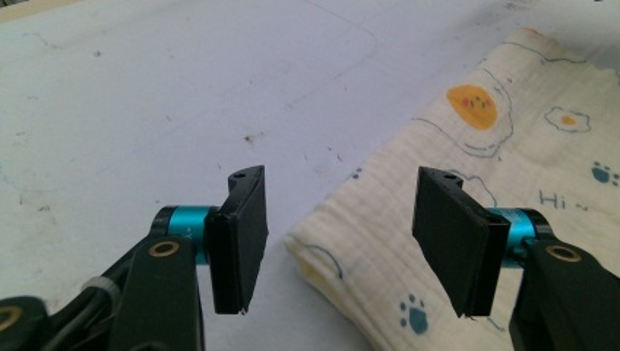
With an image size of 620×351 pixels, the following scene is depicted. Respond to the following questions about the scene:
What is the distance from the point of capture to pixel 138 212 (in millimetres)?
167

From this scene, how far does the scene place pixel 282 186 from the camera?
18.4 cm

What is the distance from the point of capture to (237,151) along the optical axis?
0.20 metres

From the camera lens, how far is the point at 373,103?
0.775 ft

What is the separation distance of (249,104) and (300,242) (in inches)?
4.87

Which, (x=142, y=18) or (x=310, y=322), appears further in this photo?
(x=142, y=18)

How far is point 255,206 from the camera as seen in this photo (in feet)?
0.29

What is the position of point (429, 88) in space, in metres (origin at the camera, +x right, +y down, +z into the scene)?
(0.097, -0.069, 0.254)

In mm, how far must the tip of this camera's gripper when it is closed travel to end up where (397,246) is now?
54

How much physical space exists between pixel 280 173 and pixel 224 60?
0.410 ft

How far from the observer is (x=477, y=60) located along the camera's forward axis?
28.0cm

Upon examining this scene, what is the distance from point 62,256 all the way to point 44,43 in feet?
0.68

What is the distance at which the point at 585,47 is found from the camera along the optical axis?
0.30m

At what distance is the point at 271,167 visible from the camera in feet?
0.63

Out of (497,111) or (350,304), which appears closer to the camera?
(350,304)

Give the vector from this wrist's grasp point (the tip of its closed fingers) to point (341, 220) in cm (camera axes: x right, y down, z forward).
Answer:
(0.5, 1.4, 3.5)

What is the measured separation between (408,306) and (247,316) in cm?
7.0

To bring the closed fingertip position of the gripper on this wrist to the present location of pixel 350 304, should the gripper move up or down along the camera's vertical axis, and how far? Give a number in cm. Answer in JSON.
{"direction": "down", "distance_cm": 4.7}

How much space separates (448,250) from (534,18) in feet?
1.22

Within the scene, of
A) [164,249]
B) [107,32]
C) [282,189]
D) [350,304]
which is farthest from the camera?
[107,32]

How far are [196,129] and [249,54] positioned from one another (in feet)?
0.30

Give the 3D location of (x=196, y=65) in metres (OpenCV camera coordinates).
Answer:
(-0.089, -0.087, 0.251)

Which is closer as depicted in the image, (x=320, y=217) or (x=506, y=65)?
(x=320, y=217)

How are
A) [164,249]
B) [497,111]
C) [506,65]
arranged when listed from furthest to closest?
[506,65] > [497,111] > [164,249]

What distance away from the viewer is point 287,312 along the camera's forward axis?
140mm

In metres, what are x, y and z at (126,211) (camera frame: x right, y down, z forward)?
(-0.097, 0.020, 0.167)

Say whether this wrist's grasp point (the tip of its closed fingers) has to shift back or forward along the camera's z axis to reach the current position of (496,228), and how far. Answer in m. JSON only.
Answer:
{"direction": "back", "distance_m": 0.044}
